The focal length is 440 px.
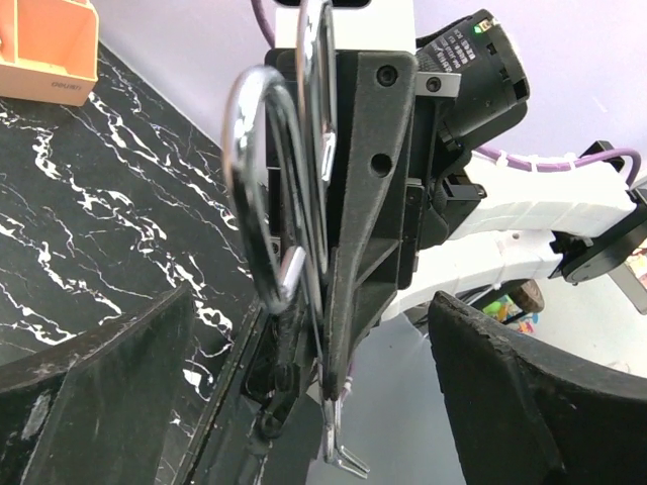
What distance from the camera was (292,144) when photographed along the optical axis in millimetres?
89

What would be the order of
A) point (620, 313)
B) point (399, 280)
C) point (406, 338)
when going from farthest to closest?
point (620, 313), point (406, 338), point (399, 280)

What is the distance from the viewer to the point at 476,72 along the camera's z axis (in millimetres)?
231

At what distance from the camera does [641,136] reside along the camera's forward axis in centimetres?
60.8

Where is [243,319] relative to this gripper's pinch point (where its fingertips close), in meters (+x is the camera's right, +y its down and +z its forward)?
(-0.088, 0.070, 0.358)

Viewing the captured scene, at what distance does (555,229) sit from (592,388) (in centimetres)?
38.0

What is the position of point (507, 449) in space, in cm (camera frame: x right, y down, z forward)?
(3.8, 4.2, 8.9)

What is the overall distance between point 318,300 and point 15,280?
0.334 meters

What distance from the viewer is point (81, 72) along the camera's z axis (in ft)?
1.614

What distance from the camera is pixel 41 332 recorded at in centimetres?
34.3

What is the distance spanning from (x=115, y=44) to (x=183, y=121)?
0.140m

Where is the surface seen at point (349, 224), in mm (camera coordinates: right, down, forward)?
(9, -6, 151)

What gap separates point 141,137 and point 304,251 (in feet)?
1.695

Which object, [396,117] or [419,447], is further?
[419,447]

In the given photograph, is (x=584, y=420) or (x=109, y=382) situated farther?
(x=109, y=382)

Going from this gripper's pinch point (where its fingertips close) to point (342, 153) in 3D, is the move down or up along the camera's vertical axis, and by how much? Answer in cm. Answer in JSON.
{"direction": "up", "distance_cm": 5.5}

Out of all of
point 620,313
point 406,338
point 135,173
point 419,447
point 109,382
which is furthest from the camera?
point 620,313

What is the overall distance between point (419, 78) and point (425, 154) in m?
0.032

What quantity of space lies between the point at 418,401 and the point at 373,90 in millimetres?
610

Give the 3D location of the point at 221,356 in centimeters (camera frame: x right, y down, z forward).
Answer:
(-10.7, 12.0, 45.7)

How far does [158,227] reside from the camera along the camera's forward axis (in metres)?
0.492

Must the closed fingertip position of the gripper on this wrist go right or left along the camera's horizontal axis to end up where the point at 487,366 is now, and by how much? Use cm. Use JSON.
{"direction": "right", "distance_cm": 4.3}

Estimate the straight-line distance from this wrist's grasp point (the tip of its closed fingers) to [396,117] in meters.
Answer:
0.073

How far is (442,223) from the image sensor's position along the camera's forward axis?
1.014ft

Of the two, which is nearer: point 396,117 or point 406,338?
point 396,117

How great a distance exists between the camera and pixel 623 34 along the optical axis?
0.534 m

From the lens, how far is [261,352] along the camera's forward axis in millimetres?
492
